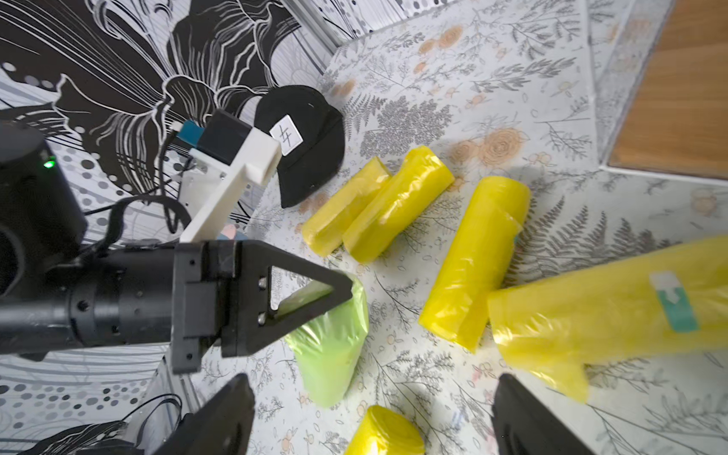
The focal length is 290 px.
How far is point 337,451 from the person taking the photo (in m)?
0.284

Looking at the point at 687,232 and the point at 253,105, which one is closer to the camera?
the point at 687,232

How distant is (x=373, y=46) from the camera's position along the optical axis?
56.0cm

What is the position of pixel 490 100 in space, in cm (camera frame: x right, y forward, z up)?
(14.6, 32.4, 13.7)

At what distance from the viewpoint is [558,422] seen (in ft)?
0.231

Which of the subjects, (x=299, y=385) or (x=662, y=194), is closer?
(x=662, y=194)

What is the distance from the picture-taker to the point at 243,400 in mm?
90

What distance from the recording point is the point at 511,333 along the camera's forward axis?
0.591 ft

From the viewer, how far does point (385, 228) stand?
12.21 inches

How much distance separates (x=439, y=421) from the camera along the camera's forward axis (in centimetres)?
23.4

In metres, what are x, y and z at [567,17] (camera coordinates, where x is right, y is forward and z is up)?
(0.218, 0.298, 0.210)

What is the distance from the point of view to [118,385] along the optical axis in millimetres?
602

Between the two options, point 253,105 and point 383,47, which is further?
point 253,105

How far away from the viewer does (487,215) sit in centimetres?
22.6

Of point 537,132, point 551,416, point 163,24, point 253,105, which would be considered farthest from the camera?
point 253,105

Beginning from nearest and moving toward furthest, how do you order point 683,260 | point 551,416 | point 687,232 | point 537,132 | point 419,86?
point 551,416 → point 683,260 → point 687,232 → point 537,132 → point 419,86

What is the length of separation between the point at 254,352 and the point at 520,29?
16.51 inches

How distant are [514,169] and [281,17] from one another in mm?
626

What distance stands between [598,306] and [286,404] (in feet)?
1.108

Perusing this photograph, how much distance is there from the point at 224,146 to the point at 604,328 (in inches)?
9.82

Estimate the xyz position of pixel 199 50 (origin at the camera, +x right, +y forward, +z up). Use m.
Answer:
(-0.317, 0.560, 0.319)

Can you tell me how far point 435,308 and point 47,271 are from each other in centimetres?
24.3

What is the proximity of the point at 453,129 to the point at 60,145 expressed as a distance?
23.76 inches
